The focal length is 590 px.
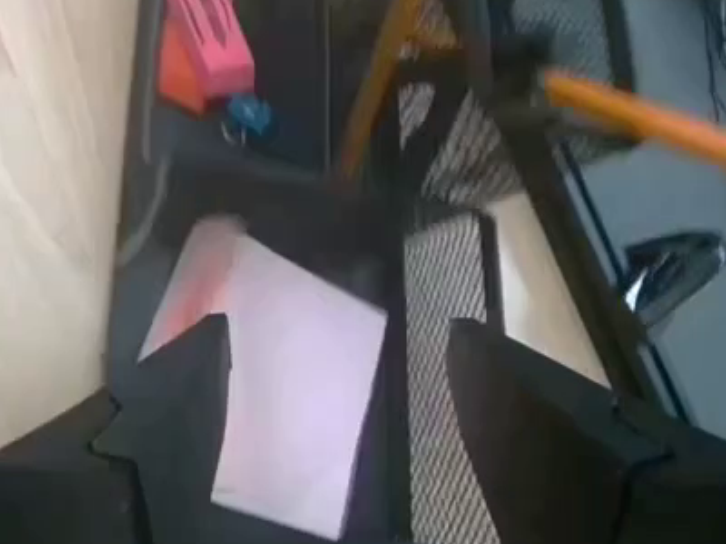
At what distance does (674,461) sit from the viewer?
0.07 metres

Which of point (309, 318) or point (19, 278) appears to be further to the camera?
point (309, 318)

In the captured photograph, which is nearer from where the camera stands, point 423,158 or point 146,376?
point 146,376

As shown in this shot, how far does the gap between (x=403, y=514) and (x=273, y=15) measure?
0.574 ft

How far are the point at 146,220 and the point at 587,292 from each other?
8.03 inches

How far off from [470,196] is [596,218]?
129 millimetres

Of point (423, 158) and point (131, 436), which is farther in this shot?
point (423, 158)

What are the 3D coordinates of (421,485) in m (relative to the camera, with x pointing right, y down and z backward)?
(0.018, 0.068, -0.194)

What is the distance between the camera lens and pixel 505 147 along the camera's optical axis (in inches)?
6.00

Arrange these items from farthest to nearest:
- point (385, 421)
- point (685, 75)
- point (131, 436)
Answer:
point (685, 75) > point (385, 421) > point (131, 436)

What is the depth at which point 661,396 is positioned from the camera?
0.28 m

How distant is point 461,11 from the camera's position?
13.3 centimetres

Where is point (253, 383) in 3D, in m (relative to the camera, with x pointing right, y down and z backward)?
(-0.033, 0.033, -0.174)

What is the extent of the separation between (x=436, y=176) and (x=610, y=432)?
0.12 m

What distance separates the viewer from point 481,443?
0.319 ft

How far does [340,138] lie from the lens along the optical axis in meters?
0.18

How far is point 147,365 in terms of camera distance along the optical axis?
8.1cm

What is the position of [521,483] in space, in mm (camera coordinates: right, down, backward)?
(21, 29, -86)

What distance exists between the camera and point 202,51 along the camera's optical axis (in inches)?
7.07

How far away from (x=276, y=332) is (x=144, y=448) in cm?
11.9

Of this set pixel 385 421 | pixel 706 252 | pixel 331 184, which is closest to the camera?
pixel 331 184

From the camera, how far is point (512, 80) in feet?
0.42

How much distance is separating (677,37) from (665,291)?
2317 millimetres
